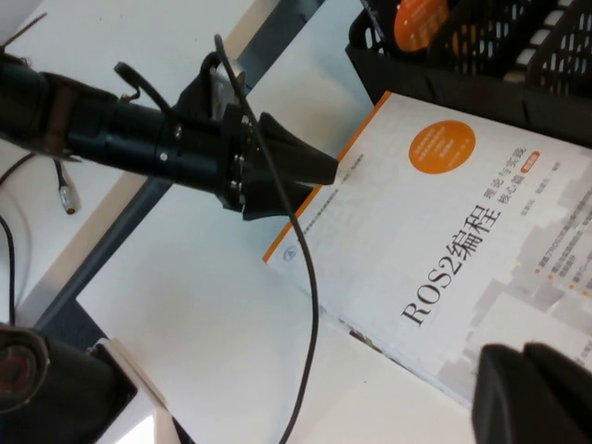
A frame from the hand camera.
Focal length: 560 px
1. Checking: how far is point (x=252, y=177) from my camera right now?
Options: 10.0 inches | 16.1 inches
16.1 inches
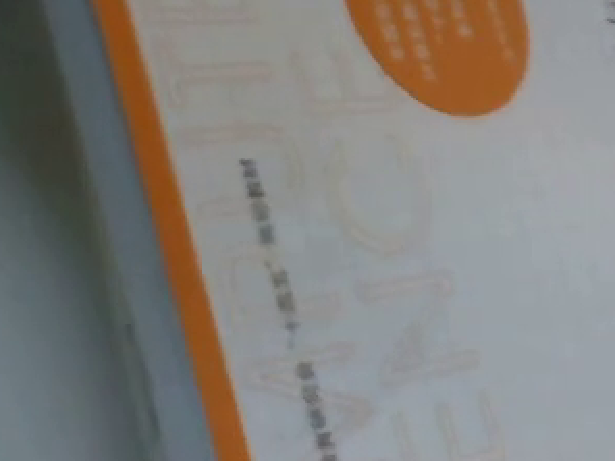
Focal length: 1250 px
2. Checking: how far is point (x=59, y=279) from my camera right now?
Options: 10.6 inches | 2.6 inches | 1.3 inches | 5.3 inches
10.6 inches
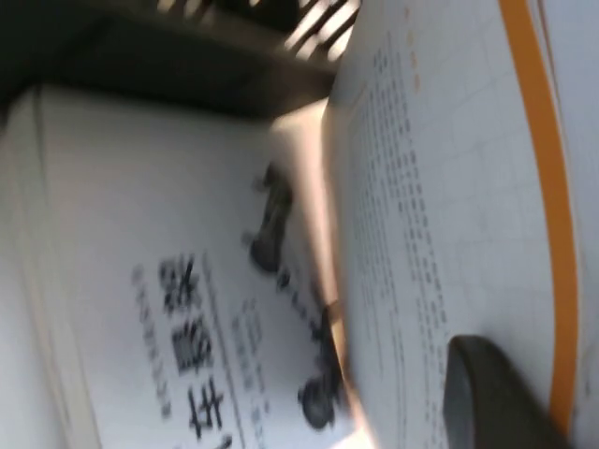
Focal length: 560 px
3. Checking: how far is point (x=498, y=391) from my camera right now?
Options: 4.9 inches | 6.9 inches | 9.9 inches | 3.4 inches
3.4 inches
